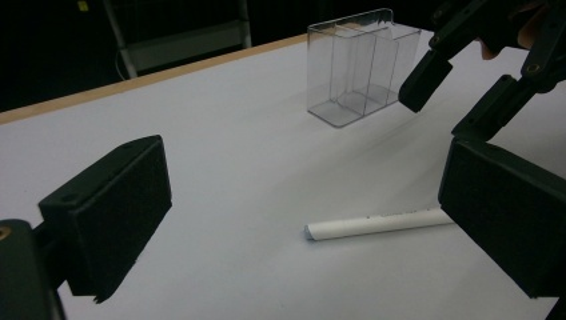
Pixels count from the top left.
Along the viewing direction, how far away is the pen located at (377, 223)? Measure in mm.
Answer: 218mm.
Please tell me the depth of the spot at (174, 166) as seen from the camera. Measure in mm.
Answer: 300mm.
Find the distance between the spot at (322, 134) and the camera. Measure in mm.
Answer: 332mm.
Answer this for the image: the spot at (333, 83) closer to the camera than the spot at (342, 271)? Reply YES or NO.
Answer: NO.
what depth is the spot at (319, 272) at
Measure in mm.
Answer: 199mm.
